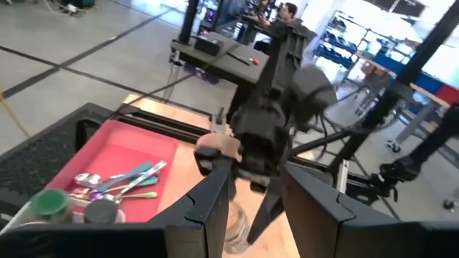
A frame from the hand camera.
The planar move that aligns the end effector with the green-lidded jar at pixel x=50, y=203 is 26.6 cm to the left and 15.0 cm down.
The fingertips would draw level with the green-lidded jar at pixel x=50, y=203 after a forward move of 17.3 cm.
